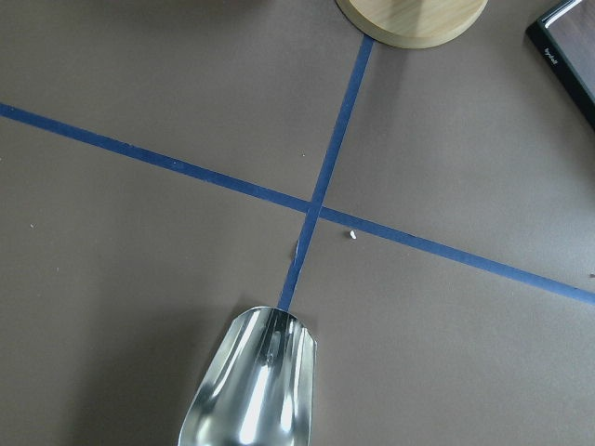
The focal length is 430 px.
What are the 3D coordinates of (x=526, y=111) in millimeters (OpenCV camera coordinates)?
(203, -98, 382)

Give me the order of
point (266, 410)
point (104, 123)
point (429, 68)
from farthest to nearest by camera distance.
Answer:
point (429, 68) → point (104, 123) → point (266, 410)

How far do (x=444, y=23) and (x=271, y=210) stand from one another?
218mm

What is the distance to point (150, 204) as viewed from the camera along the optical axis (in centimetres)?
35.5

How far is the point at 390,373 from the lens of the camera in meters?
0.367

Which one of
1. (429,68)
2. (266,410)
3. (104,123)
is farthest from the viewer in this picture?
(429,68)

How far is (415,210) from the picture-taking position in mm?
372

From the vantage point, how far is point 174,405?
0.352m

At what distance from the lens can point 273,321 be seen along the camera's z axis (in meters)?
0.352

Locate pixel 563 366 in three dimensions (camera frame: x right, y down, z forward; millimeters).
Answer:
(235, 128, 379)

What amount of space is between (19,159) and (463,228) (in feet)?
1.232

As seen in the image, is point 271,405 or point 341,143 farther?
point 341,143

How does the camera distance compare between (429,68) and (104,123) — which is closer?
(104,123)

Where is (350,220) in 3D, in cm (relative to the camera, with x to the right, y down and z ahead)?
(4.5, -0.1, 36.7)

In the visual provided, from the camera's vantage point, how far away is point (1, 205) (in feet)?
1.133

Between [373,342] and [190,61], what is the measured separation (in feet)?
0.928

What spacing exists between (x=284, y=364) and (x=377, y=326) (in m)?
0.086

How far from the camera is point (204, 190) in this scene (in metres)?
0.358

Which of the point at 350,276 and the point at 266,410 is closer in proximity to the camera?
the point at 266,410

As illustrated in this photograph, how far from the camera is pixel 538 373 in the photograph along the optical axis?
1.237 ft

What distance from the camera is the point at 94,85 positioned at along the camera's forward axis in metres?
0.353

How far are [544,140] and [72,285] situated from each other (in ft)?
1.385

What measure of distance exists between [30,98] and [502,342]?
0.448 meters
